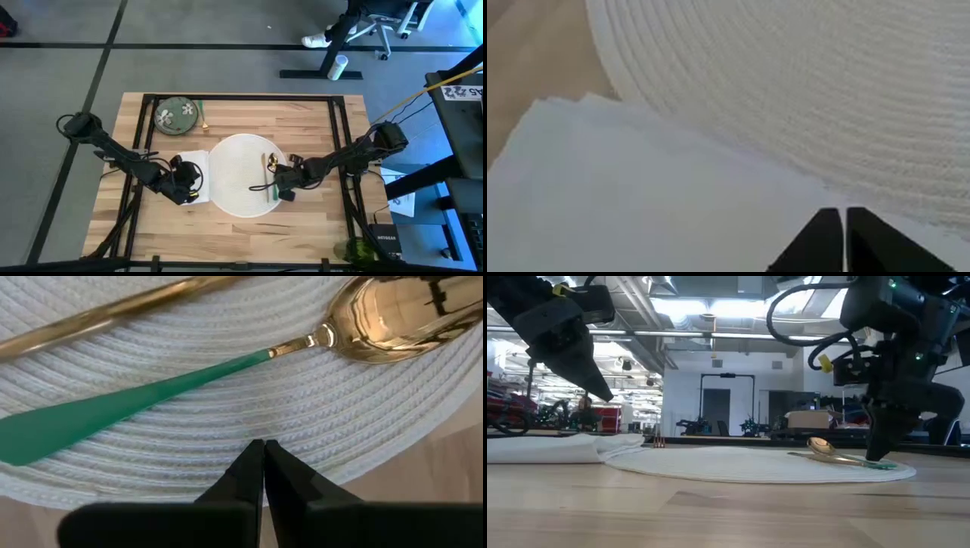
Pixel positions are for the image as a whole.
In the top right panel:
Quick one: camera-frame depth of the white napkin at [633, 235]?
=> Roughly 19.3 centimeters.
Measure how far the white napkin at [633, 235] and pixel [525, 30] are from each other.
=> Just about 12.5 centimeters.
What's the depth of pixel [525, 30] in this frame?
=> Depth: 25.2 centimeters.
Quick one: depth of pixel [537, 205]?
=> 20.8 centimeters or so.
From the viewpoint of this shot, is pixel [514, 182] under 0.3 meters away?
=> yes
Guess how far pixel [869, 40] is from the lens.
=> It's roughly 21.2 centimeters from the lens.
